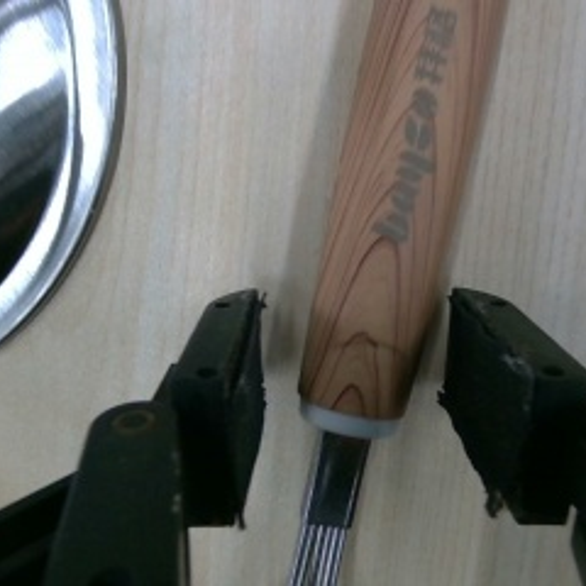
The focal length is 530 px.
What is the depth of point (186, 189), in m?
0.113
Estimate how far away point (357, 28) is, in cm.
10.6
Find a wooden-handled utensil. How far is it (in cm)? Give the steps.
Position in the image: (406, 206)
Opposite edges: (320, 272), (438, 301)
Size in the image = √((438 - 320)² + (301 - 272)²) = 122 px
True size ≈ 2.3 cm
Distance = focal length · true size / size in the image = 530 · 2.3 / 122 = 10.0 cm
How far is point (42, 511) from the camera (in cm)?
6.4
